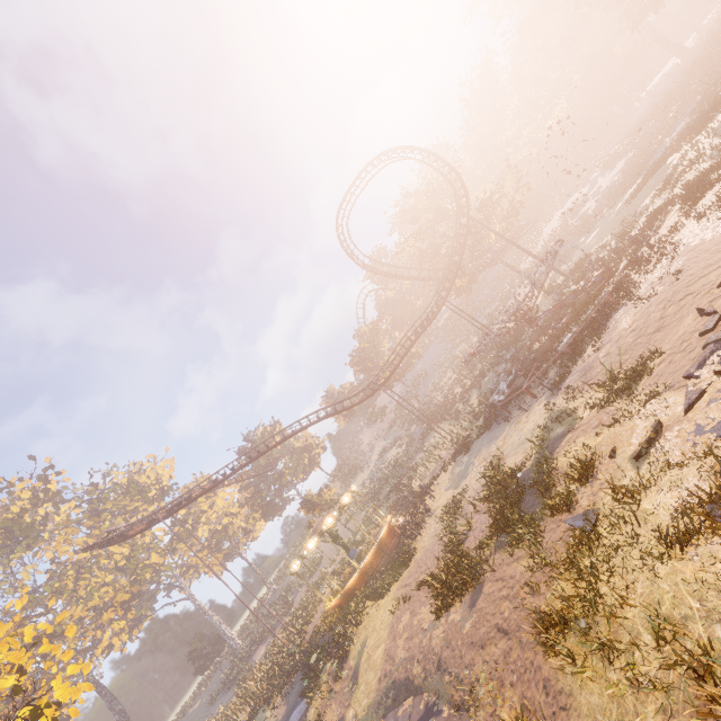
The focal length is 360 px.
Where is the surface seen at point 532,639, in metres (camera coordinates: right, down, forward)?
(3.32, 5.38, 6.96)

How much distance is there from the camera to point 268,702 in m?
24.7

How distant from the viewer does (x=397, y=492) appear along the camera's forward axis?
128 feet

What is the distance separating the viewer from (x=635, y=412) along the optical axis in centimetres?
987

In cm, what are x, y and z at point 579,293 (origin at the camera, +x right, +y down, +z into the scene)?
(1289, -394, 2120)

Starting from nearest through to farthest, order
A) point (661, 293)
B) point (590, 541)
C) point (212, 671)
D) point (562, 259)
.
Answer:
point (590, 541) → point (661, 293) → point (562, 259) → point (212, 671)

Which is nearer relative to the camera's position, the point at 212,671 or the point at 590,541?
the point at 590,541

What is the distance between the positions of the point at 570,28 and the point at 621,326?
213 feet

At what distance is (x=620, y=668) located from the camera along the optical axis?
5211 mm

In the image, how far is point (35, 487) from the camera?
164 feet

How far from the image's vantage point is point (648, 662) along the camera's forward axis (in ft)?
16.1

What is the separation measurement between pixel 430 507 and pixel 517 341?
1949cm

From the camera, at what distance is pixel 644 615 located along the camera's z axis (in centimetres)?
490

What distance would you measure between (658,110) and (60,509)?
98.7 m

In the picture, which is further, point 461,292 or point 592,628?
point 461,292

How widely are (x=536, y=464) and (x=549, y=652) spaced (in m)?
6.90

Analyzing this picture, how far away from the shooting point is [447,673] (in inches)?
389

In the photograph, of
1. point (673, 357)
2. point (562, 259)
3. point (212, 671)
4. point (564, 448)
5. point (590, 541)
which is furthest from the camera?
point (212, 671)

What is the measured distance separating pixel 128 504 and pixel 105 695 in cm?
2200

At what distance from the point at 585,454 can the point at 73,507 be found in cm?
7063

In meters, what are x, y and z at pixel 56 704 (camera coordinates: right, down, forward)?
(-10.01, 11.35, 11.89)

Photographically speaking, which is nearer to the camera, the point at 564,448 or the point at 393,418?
the point at 564,448

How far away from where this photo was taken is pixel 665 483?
7.20 metres
